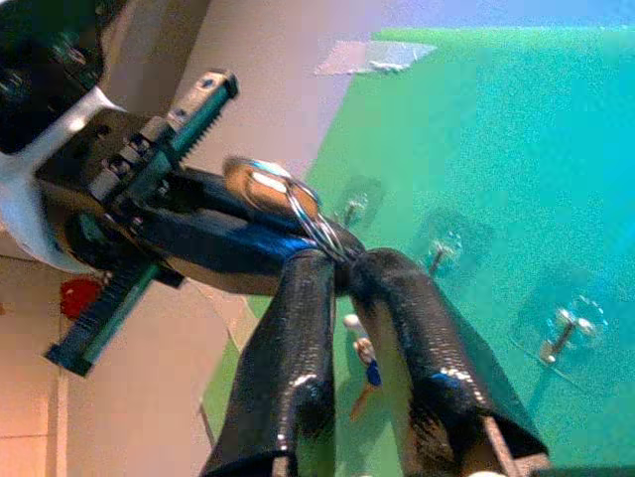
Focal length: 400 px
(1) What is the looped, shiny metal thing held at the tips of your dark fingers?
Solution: It looks like a metal ring, like a key ring, with a brownish-orange piece by it.
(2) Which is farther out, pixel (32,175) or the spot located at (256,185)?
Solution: Pixel (32,175).
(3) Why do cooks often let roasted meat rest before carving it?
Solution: Resting helps the meat hold on to its juices when it is cut.
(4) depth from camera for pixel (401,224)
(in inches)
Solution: 12.3 inches.
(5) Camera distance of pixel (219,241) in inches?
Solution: 4.8 inches.
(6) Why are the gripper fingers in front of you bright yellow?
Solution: They aren't yellow; they're black.
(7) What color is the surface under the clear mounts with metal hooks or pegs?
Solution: Green, turning bluish on one side.
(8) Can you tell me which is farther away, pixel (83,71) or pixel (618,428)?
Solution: Pixel (618,428).
